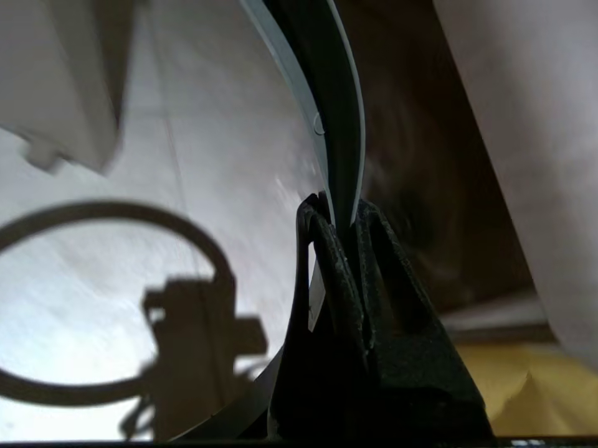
Prompt: In this photo, does the spot at pixel 582,204 lie less than 0.1 metres from the point the shot was taken from? Answer yes or no.
Response: no

Prompt: The spot at pixel 74,338 is how far from the camera? Answer in m. A rough figure will do. Answer in a sentence.
Response: Its depth is about 0.44 metres.

Prompt: the camera and the spot at pixel 379,181 less than 0.24 metres apart? Answer yes or no.
Response: no

